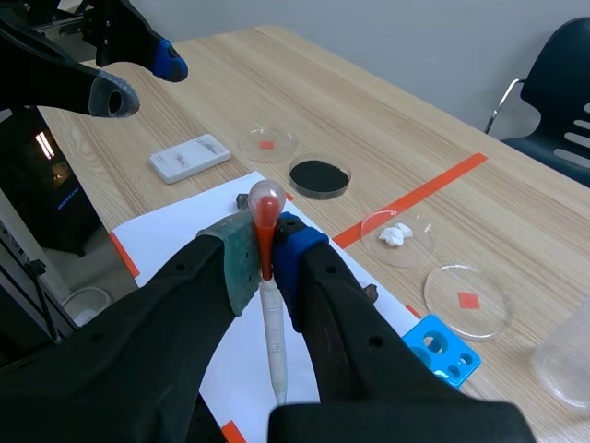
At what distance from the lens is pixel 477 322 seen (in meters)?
0.371

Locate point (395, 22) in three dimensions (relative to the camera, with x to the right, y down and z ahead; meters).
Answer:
(0.289, -0.604, 1.098)

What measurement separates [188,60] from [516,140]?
964 mm

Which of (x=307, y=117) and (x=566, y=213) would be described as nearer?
(x=566, y=213)

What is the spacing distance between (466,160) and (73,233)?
4.281 feet

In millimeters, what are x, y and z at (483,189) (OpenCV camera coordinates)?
(266, -43, 522)

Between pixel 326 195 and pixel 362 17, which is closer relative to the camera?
pixel 326 195

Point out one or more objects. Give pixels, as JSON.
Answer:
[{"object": "pipette", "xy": [274, 341]}]

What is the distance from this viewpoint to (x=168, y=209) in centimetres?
45.8

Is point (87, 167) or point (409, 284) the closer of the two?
point (409, 284)

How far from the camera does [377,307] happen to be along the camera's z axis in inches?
14.85

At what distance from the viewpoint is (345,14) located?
44.72 inches

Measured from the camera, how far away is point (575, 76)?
92.1 centimetres

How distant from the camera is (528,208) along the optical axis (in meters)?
0.499

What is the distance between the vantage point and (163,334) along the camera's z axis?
0.238 ft

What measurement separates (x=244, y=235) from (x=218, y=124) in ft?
1.761

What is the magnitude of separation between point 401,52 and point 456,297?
99.4cm

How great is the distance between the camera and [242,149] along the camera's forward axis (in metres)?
0.558
